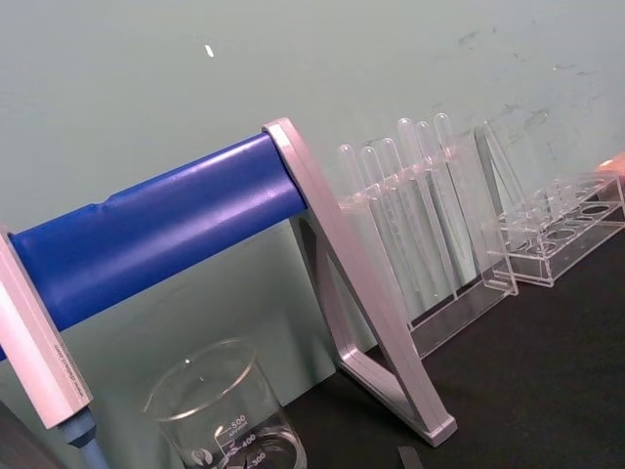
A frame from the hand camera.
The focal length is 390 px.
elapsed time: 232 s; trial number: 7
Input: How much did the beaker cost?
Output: Can't tell from the photo
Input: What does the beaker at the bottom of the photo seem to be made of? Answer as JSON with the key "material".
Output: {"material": "glass"}
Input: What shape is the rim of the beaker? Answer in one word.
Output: Round
Input: From where the camera sits, does point (515, 178) lie nearer than point (410, 57)?
Output: no
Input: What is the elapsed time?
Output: 232 s
Input: Depth check: is the blue-barred grey stand at (157, 230) in front of point (547, 372) from the camera's point of view?
Output: yes
